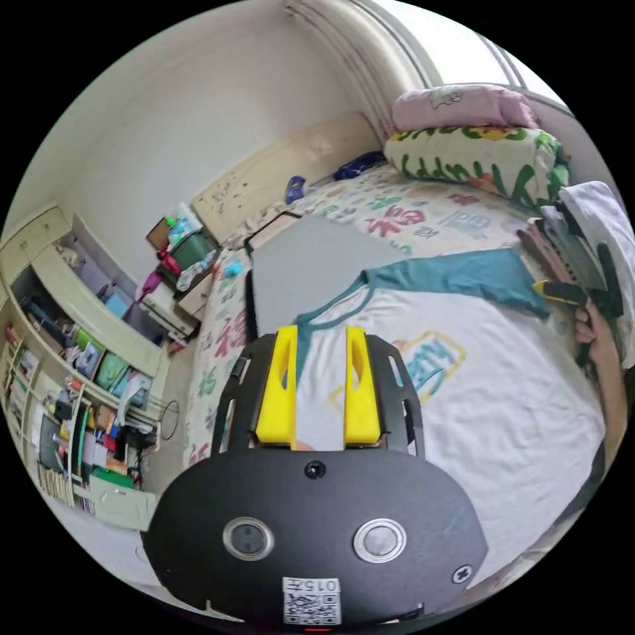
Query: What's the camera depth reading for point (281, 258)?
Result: Estimated at 143.8cm.
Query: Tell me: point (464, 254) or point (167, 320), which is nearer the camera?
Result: That's point (464, 254).
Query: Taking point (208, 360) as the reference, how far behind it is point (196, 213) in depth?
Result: It's 148.6cm deeper.
